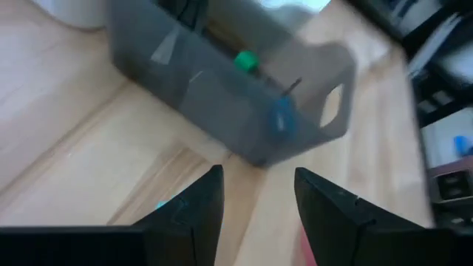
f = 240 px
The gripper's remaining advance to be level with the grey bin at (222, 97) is 7 cm.
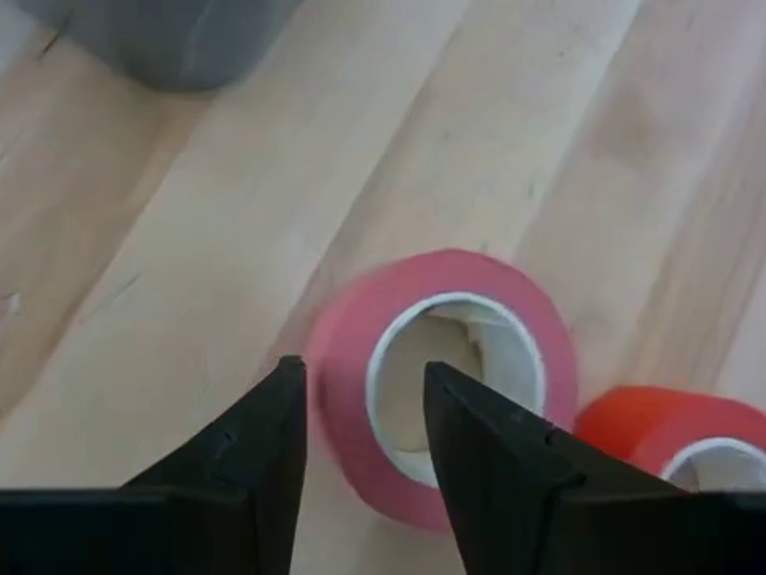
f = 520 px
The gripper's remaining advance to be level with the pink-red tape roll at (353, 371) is 1 cm.
